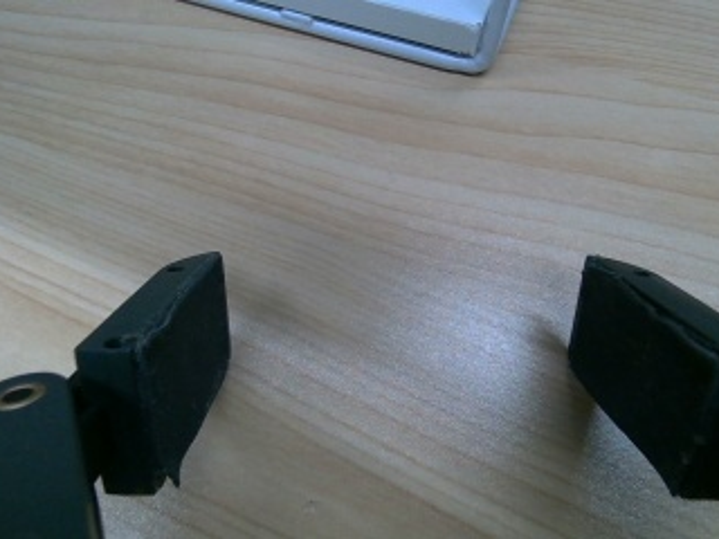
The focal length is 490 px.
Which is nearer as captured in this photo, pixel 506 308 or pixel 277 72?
pixel 506 308

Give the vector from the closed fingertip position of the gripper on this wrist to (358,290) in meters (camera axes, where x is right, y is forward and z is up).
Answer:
(-0.009, 0.000, 0.002)

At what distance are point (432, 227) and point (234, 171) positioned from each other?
0.175ft

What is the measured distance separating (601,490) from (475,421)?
1.05 inches

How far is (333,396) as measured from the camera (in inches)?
4.00

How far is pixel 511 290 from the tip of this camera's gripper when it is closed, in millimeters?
26

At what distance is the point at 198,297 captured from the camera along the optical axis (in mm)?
79

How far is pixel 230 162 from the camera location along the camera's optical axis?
12.9 centimetres

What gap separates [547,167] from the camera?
0.422ft

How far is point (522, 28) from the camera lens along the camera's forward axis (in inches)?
6.04

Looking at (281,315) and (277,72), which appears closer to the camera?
(281,315)

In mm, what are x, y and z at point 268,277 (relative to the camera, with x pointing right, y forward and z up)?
(-21, 114, -2)

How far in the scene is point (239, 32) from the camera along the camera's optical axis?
15.2 centimetres

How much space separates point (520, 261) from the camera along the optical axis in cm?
11.6

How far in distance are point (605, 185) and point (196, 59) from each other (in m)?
0.122

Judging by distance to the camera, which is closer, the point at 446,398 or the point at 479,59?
the point at 446,398

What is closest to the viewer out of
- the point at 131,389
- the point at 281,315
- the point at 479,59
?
the point at 131,389

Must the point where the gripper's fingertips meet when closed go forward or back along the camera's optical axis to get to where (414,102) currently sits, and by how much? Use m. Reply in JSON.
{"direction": "forward", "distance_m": 0.026}

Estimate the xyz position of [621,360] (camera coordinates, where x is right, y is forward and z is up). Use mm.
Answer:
(42, 78, -15)

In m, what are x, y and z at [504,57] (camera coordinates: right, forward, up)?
(0.044, 0.147, 0.064)

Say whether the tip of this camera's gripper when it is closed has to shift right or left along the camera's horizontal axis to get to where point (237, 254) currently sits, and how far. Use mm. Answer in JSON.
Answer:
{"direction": "left", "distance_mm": 38}

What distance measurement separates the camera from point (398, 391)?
0.102 metres

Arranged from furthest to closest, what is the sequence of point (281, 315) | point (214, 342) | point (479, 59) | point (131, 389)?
point (479, 59) → point (281, 315) → point (214, 342) → point (131, 389)

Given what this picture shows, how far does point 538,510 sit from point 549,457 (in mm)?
10

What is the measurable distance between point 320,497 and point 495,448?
0.036m

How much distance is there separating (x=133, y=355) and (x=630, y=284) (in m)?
0.074

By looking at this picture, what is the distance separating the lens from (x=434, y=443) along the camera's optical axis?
0.097 meters
